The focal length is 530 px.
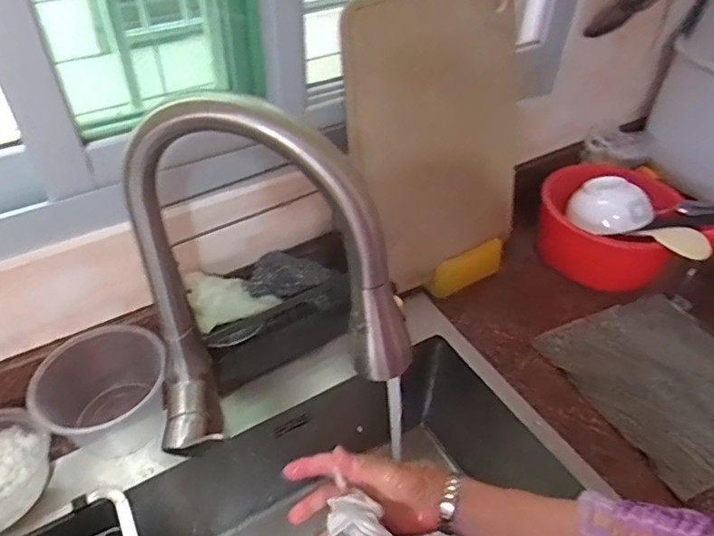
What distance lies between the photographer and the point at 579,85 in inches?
33.45

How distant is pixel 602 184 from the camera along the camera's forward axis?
79.2 cm

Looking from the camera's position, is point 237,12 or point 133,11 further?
point 133,11

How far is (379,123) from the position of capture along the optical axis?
63.4 cm

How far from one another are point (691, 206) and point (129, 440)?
81.4 cm

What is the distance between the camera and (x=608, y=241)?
74.5 centimetres

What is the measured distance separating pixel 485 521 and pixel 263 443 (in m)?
0.392

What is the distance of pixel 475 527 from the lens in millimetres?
472

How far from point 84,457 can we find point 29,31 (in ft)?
1.463

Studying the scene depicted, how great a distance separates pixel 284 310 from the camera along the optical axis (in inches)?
26.08

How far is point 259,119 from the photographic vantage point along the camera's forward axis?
32.4cm

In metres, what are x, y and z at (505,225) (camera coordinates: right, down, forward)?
(0.232, -0.068, 0.838)

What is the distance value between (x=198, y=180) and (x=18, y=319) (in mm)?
251

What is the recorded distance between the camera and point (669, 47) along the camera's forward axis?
0.838 m

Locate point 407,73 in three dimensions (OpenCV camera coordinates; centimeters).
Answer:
(6.3, -24.6, 65.9)

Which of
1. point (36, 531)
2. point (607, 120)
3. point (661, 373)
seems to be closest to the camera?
point (36, 531)

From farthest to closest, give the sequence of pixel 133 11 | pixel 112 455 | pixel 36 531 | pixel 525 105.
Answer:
1. pixel 133 11
2. pixel 525 105
3. pixel 112 455
4. pixel 36 531

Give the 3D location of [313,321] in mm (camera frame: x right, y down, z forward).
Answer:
(-57, 68, 680)

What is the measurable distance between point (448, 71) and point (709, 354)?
19.74 inches

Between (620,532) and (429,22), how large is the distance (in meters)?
0.559

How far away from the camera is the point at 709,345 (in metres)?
0.727

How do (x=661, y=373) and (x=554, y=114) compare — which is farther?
(x=554, y=114)

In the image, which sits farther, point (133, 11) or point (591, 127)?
point (133, 11)
